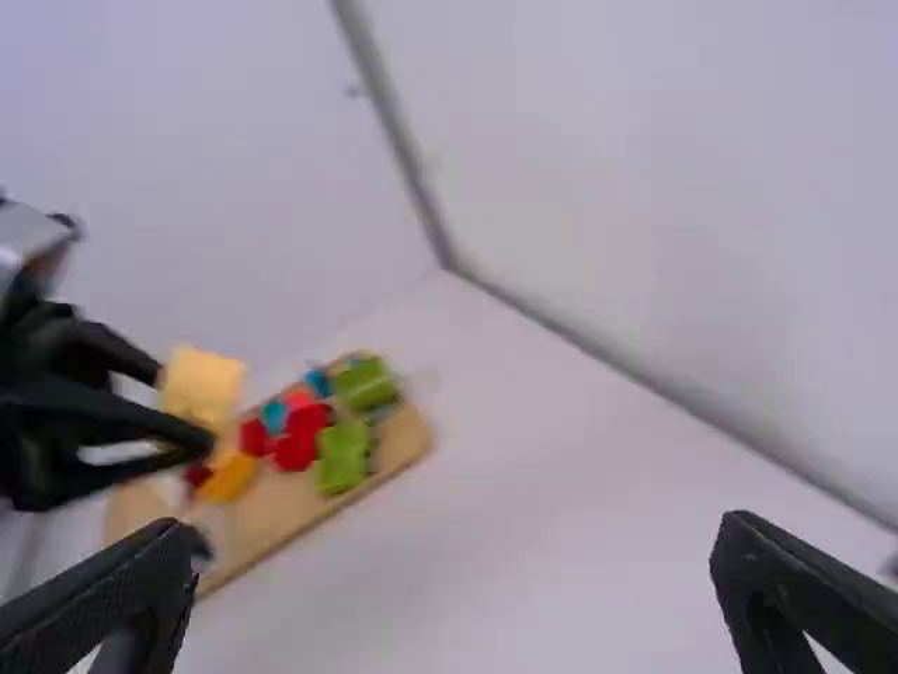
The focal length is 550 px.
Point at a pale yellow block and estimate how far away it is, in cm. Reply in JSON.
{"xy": [201, 382], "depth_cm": 25.1}
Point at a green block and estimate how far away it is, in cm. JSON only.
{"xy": [341, 466], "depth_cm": 56.8}
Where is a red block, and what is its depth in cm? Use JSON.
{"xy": [254, 435], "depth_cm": 68.5}
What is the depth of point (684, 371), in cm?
51.8
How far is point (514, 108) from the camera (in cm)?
54.3
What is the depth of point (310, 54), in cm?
74.0
